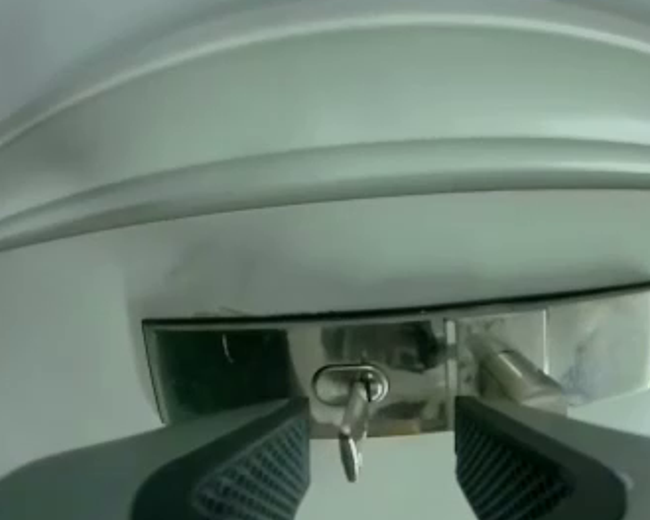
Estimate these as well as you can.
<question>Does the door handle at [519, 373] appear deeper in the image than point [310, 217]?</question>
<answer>no</answer>
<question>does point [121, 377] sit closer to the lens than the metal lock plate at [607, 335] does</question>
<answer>no</answer>
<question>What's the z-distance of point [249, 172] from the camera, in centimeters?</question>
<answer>About 16.2 centimeters from the camera.</answer>
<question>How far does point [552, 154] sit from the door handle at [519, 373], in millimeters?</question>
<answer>Approximately 116 millimeters.</answer>
